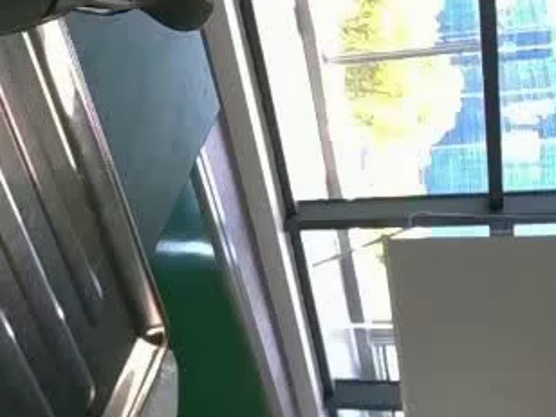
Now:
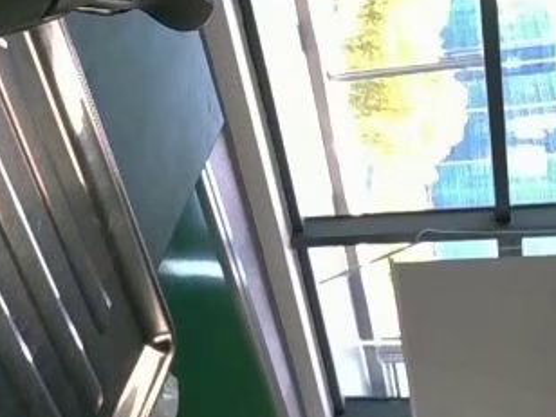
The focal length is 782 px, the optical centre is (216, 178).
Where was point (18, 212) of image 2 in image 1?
[12, 206]
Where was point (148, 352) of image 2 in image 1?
[141, 345]
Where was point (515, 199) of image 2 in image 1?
[508, 185]
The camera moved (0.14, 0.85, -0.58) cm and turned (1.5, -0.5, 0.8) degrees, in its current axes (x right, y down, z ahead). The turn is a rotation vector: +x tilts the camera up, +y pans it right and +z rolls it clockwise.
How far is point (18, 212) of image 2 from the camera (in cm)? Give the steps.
Same point in image 1: (12, 206)
Lens distortion: small
Corrected for the turn = (12, 206) rotated by (-1.5, 0.5, -0.8) degrees = (20, 229)
Parallax in y = 229 - 212 = 17 px
Pixels from centre = 229 - 178 = 51 px
Depth = (focal length × move down - pixels from centre × move ahead) / parallax = (782 × 0.85 - 51 × (-0.58)) / 17 = (664.7 - (-29.58)) / 17 = 694.28 / 17 = 40.8 cm
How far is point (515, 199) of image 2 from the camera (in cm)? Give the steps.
Same point in image 1: (508, 185)
Lens distortion: small
Corrected for the turn = (508, 185) rotated by (-1.5, 0.5, -0.8) degrees = (516, 201)
Parallax in y = 201 - 199 = 2 px, too small to triangulate
Depth by eye ≈ 263.9 cm
